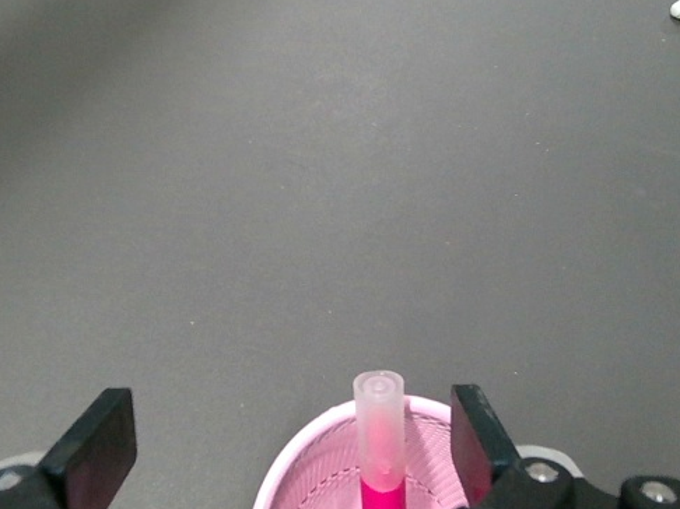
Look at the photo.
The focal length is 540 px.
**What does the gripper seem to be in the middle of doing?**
It seems to be either placing a marker-like object into a pink basket or getting ready to pick it out.

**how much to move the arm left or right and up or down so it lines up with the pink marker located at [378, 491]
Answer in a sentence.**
For a straight-on approach to the pink marker located at [378, 491], shift the end effector 2.7 centimetres to the right and 3.2 centimetres down.

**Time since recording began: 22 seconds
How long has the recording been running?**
22 seconds

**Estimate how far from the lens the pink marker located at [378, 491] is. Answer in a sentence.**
Relative to the camera, the pink marker located at [378, 491] sits at a depth of 18.2 centimetres.

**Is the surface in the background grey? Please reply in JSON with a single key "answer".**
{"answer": "yes"}

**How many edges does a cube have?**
12 edges

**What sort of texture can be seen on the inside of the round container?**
Its inner wall has a fine, woven-looking ribbed pattern.

